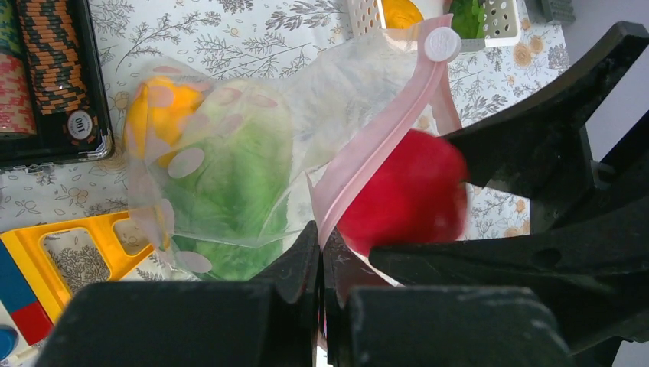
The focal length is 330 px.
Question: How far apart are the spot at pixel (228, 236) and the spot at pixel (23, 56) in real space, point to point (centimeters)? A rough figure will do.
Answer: 25 cm

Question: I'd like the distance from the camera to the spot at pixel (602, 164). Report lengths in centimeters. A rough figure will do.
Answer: 15 cm

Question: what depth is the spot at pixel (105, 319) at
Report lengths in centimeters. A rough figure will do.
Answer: 3 cm

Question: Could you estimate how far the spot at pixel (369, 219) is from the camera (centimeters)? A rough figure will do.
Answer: 16 cm

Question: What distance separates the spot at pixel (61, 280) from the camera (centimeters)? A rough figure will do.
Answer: 29 cm

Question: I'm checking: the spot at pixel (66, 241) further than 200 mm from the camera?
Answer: yep

